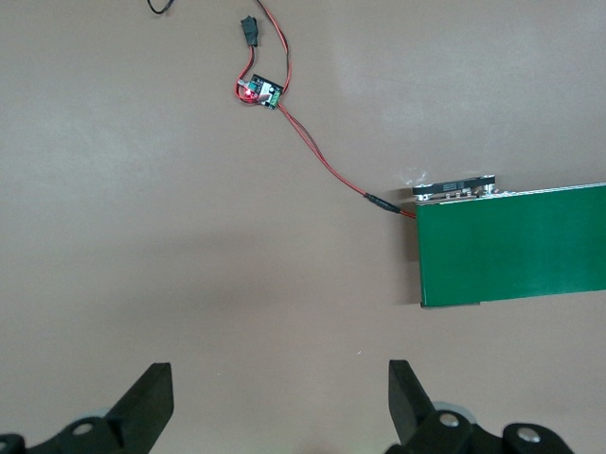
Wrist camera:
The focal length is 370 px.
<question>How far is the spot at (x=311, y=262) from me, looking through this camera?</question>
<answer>That's 596mm.</answer>
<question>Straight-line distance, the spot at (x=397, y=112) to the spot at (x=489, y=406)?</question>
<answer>Approximately 520mm.</answer>
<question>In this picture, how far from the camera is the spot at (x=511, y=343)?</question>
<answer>The camera is 605mm from the spot at (x=511, y=343).</answer>
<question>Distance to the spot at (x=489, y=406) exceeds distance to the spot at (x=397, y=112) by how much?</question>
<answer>About 83mm.</answer>
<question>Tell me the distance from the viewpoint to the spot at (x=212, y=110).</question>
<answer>Roughly 557mm.</answer>
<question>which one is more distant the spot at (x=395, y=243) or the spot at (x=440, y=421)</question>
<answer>The farther one is the spot at (x=395, y=243).</answer>
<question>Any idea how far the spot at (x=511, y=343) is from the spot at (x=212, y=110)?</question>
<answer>Estimated: 613mm.</answer>
